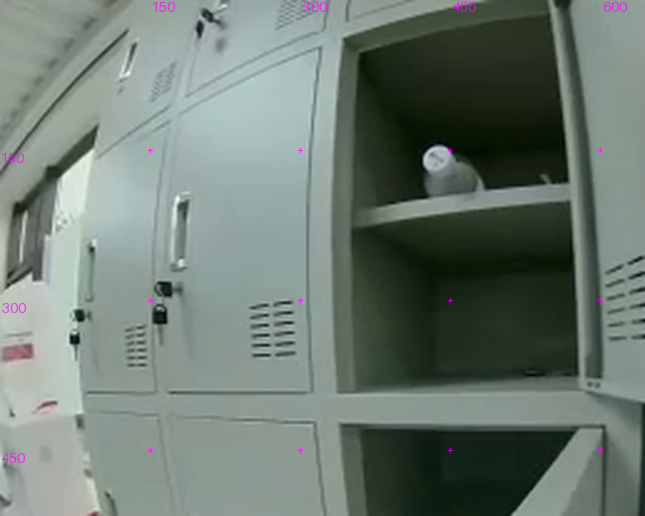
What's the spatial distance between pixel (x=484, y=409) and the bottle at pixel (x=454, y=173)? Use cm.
25.1

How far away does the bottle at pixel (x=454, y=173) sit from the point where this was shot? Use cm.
39.7

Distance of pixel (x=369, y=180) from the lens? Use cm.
50.6

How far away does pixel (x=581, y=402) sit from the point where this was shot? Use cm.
23.6

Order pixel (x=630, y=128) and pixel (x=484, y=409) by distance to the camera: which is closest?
pixel (x=630, y=128)

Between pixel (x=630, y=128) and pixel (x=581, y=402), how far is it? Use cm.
21.9

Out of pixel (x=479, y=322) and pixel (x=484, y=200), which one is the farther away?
pixel (x=479, y=322)

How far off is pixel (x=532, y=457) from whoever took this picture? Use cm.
56.0

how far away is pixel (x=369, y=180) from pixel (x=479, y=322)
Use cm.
36.9

